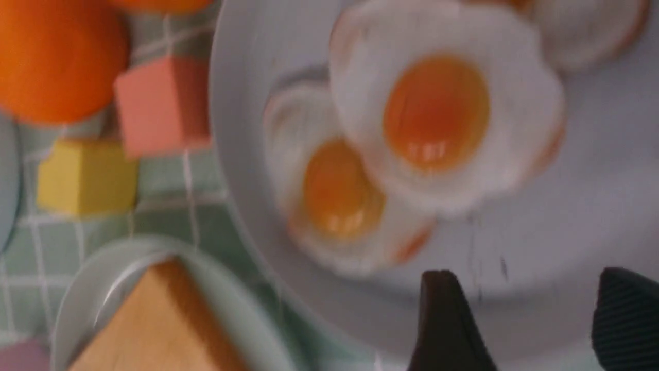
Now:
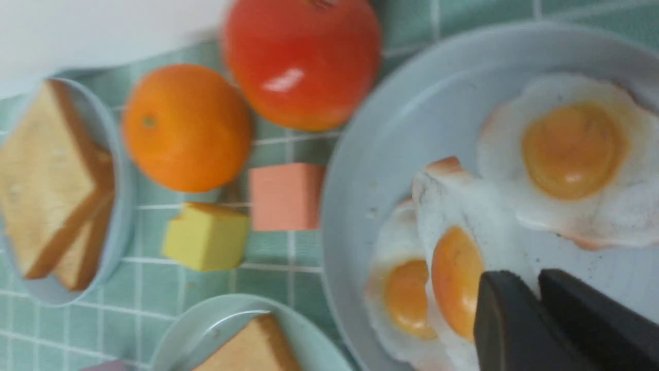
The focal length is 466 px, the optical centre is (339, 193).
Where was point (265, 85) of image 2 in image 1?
out of view
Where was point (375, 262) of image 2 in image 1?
[278, 176]
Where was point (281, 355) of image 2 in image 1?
[188, 301]
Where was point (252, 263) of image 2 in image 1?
[148, 202]
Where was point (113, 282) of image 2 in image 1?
[12, 251]
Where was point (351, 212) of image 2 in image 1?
[243, 119]
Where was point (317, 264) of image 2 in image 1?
[219, 191]
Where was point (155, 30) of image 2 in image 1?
out of view
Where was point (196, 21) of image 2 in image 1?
out of view
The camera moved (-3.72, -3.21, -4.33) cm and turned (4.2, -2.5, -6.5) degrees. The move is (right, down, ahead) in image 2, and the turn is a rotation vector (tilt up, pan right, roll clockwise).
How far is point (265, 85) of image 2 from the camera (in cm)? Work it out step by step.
Match in image 1: out of view, so can't triangulate
Estimated depth ≈ 21.6 cm
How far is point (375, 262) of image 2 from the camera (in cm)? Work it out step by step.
Match in image 1: (278, 176)
Lens distortion: small
With the camera's turn undone = (278, 176) rotated by (-4.2, 2.5, 6.5) degrees = (299, 204)
Parallax in x = 299 − 375 = -76 px
Pixels from centre = 299 − 339 = -40 px
Depth = (focal length × move right − pixels from centre × move ahead) ÷ parallax = (466 × (-3.72) − (-40) × (-4.33)) ÷ (-76) = (-1733.52 − 173.2) ÷ (-76) = -1906.72 ÷ (-76) = 25.1 cm
